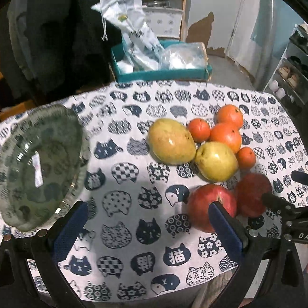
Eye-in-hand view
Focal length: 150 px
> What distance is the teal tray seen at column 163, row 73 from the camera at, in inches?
Looks like 16.5 inches.
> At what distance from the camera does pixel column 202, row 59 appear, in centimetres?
Somewhere near 42.7 centimetres.
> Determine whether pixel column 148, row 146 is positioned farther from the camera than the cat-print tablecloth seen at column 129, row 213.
yep
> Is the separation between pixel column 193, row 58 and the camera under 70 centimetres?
yep
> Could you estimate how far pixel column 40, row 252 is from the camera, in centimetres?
Around 4.4 centimetres.
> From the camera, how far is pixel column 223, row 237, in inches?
Estimated at 3.1 inches.
